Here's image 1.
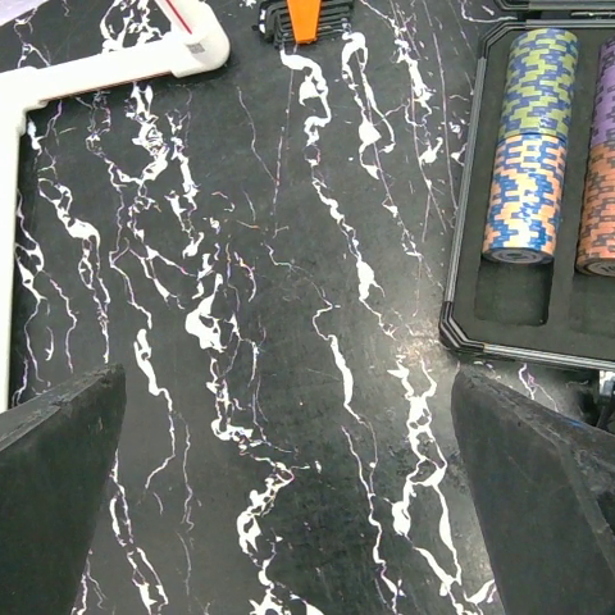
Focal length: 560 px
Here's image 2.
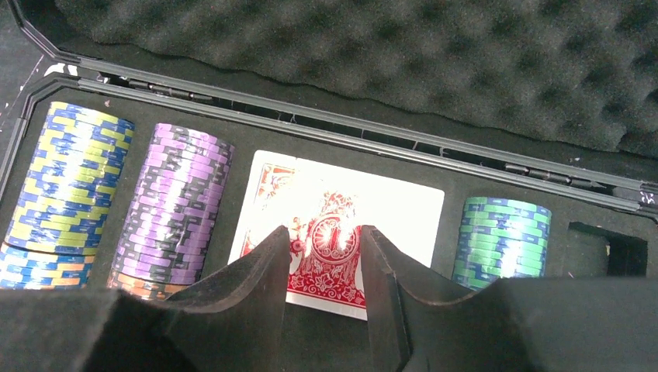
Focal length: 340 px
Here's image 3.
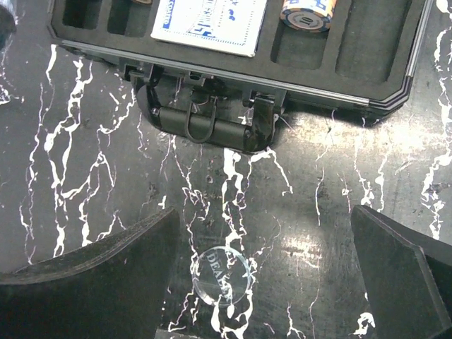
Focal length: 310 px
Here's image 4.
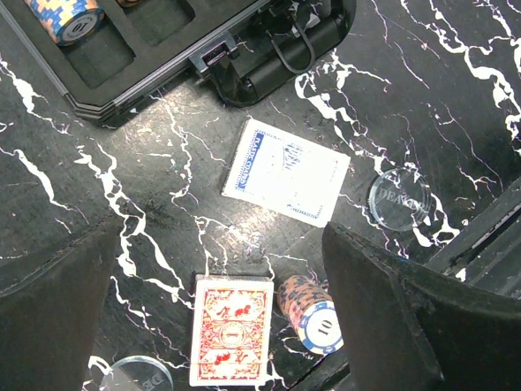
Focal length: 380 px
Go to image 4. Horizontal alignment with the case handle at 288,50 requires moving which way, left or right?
right

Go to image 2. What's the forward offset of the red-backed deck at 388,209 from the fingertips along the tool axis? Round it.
roughly 1 centimetre

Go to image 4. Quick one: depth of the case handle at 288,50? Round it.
roughly 31 centimetres

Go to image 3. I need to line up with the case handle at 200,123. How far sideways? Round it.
left: 5 centimetres

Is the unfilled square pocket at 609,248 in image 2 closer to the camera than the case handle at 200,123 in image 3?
yes

